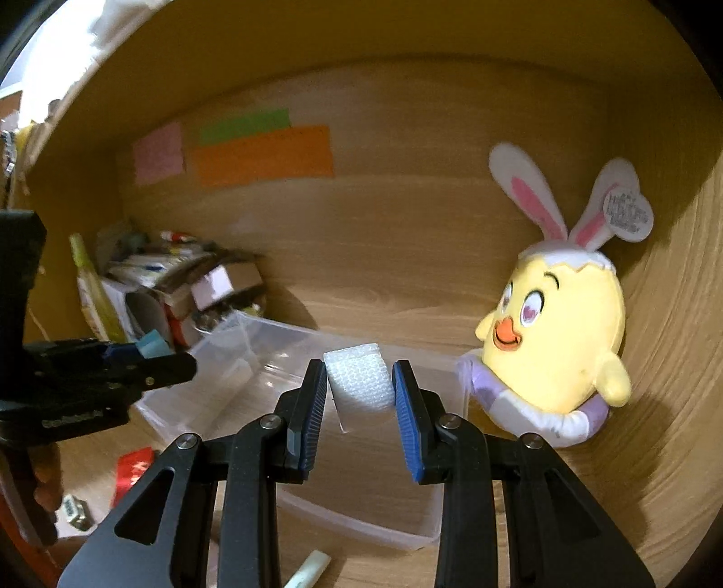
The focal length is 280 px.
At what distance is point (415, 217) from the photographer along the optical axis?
291mm

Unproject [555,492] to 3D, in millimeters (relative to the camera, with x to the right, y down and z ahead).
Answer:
(52, 50, 45)

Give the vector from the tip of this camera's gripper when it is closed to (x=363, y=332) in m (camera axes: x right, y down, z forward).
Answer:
(0.008, 0.008, 0.254)

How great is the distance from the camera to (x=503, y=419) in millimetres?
174

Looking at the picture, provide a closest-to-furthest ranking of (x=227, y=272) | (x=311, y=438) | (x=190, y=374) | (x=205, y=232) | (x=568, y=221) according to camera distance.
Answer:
(x=311, y=438) → (x=190, y=374) → (x=568, y=221) → (x=227, y=272) → (x=205, y=232)

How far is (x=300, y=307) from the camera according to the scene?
0.39 m

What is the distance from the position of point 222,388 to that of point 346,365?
232 mm

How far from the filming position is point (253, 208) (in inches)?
13.24

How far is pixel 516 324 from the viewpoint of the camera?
7.88 inches

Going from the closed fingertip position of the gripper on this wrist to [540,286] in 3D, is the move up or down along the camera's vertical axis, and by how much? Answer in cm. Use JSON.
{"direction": "up", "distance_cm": 4.7}

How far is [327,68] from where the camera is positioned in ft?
0.74

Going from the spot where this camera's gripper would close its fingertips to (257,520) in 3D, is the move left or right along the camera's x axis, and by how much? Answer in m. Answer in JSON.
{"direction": "left", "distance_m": 0.021}

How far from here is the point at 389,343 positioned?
0.38 meters

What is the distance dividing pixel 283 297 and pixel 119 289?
23.7cm

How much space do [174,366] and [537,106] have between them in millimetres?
384

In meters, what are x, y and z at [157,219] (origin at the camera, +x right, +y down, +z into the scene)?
(-0.353, -0.143, 0.386)

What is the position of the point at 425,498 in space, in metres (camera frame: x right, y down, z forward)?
(0.058, 0.165, 0.185)

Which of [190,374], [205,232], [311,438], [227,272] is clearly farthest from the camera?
[205,232]

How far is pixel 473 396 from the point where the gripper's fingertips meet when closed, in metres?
0.14

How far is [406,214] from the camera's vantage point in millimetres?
293

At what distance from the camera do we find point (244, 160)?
30.4 centimetres

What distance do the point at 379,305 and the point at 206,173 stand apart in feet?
1.01

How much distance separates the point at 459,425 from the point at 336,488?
18.4cm

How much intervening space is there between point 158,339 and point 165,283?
0.629 ft

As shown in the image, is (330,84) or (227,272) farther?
(227,272)

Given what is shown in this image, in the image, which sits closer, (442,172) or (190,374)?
(190,374)

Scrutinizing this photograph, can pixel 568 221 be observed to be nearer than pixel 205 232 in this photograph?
Yes
